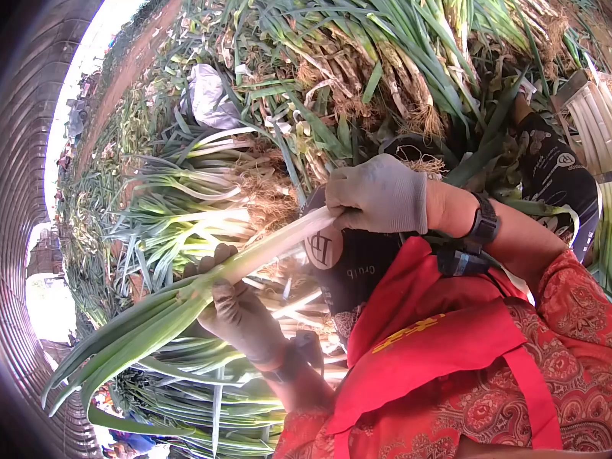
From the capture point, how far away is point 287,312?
29.61 inches

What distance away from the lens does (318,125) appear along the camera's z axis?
2.060 ft

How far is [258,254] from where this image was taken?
0.872 feet

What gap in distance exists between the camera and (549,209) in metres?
0.251

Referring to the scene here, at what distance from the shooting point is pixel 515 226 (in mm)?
189

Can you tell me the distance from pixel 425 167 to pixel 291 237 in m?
0.247

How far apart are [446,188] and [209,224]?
72.3cm

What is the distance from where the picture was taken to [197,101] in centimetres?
89.1

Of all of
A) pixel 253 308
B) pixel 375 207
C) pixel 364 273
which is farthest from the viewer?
pixel 364 273

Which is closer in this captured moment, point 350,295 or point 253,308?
point 253,308

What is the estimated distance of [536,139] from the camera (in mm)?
328

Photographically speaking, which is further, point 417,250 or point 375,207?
point 417,250

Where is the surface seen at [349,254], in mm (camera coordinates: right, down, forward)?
(62, 36, 335)

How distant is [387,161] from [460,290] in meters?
0.253

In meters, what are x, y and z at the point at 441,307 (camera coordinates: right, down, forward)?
(0.214, 0.128, 0.317)

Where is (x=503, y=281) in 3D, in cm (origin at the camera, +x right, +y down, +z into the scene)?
(33.8, 9.4, 29.4)

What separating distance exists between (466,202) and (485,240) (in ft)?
0.167

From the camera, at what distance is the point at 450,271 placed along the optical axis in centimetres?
22.6

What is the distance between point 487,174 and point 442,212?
15.33 inches

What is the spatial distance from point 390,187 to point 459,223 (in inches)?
3.33

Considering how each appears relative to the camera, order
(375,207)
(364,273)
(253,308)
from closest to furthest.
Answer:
(375,207) → (253,308) → (364,273)

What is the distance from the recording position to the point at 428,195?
215 mm
